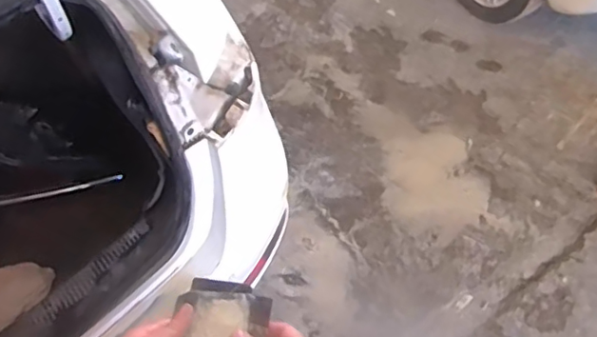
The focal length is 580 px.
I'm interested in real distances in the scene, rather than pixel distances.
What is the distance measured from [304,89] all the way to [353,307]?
1020 mm

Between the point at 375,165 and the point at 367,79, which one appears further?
the point at 367,79

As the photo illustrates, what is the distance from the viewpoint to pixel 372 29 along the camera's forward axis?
9.296ft

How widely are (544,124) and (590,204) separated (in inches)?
16.51

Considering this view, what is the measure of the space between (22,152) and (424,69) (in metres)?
1.875

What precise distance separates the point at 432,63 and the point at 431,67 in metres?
0.029

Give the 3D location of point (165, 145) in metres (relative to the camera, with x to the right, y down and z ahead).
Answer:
(-0.241, -0.043, 1.054)

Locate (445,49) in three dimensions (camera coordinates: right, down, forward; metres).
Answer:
(0.708, -0.575, 2.750)

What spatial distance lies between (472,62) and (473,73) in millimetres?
73

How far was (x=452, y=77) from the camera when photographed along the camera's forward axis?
263.1cm

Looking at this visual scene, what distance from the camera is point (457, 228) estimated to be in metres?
2.077

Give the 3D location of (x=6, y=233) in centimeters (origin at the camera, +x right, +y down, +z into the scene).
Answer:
(-64.3, 14.2, 128.2)

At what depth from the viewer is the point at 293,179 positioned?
2208mm

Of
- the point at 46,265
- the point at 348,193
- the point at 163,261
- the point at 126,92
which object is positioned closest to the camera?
the point at 126,92

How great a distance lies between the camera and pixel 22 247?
4.208 ft

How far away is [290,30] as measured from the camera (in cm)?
280.4

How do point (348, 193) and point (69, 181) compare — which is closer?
point (69, 181)

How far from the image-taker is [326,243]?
2034mm

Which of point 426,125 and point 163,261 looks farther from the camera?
point 426,125

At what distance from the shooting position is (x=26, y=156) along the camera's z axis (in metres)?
1.279

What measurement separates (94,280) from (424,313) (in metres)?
1.159

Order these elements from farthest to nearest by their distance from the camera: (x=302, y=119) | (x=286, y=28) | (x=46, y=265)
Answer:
1. (x=286, y=28)
2. (x=302, y=119)
3. (x=46, y=265)

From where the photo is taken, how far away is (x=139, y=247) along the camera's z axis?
1151 millimetres
